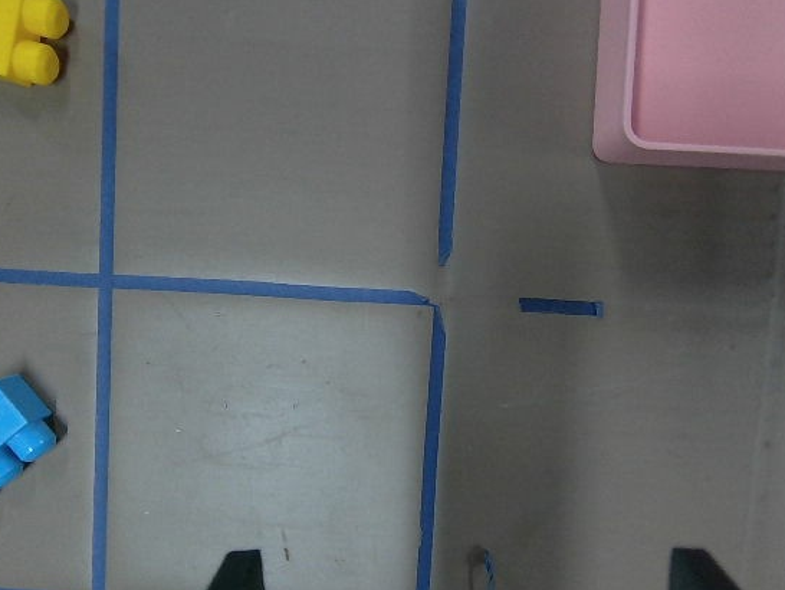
**how much distance between gripper fingers and the blue block at column 5, row 433
[1] 19.0 cm [2] 90.9 cm [3] 41.6 cm [4] 199.0 cm**
[3]

